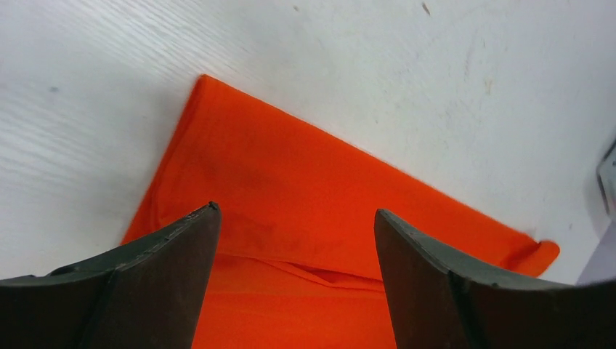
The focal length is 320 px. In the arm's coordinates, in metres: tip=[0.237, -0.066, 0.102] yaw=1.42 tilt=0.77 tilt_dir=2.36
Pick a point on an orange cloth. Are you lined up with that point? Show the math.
Orange cloth: pixel (300, 188)
Where the gripper would land if it went straight down: (236, 169)
Offset right in the picture ≈ 0.053 m
Offset up in the picture ≈ -0.022 m
Picture right, in the arm's axes = (cos(yaw), sin(yaw)) = (cos(1.42), sin(1.42)) = (0.150, 0.989)
Picture up, in the arm's axes = (-sin(yaw), cos(yaw)) = (-0.989, 0.150)
Move = offset right * picture right + offset up * picture up = 0.053 * (0.150, 0.989) + (-0.022) * (-0.989, 0.150) = (0.030, 0.049) m
Target = tip + move = (0.237, -0.066) + (0.030, 0.049) = (0.267, -0.017) m
Distance to move = sqrt(0.030^2 + 0.049^2) = 0.057 m
Lined up (within 0.02 m)? 0.057 >= 0.02, so no
